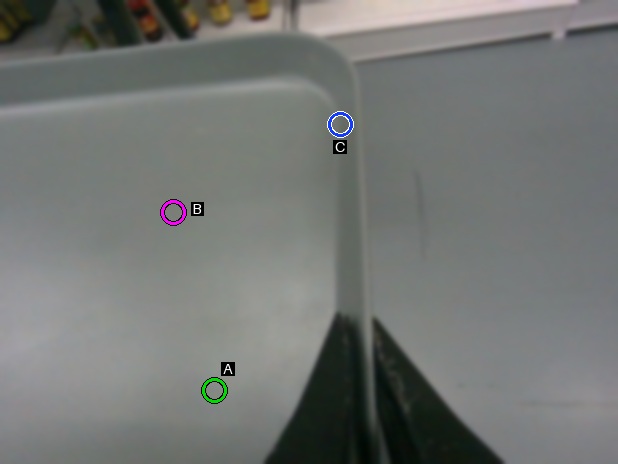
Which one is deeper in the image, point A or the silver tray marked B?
The silver tray marked B sits farther back.
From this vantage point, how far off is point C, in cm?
Point C sits about 13 cm away.
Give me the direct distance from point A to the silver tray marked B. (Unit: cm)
Close to 6 cm.
